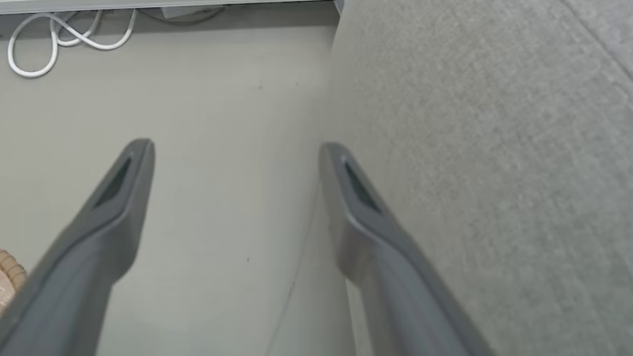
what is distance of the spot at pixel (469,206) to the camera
15.8 centimeters or so.
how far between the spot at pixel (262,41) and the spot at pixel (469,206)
55.3 centimeters or so.
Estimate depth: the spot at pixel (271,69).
Approximately 61.1 centimeters.
